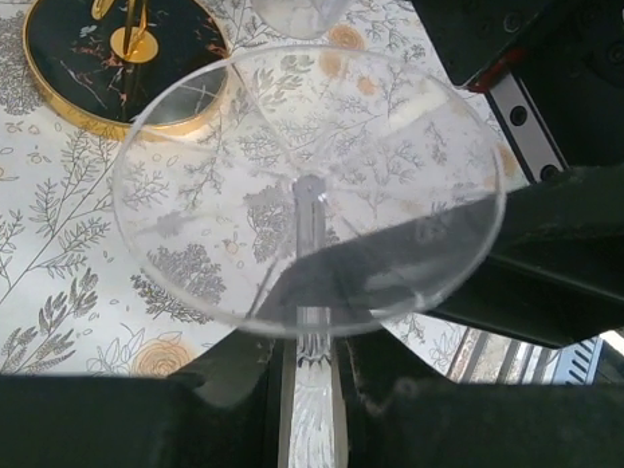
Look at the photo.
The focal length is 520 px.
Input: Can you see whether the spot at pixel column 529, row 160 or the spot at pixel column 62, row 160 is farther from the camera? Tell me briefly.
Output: The spot at pixel column 62, row 160 is deeper.
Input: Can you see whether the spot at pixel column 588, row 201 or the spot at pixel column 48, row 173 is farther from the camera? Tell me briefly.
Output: The spot at pixel column 48, row 173 is deeper.
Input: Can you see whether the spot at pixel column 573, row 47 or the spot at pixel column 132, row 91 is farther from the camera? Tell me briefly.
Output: The spot at pixel column 132, row 91 is deeper.
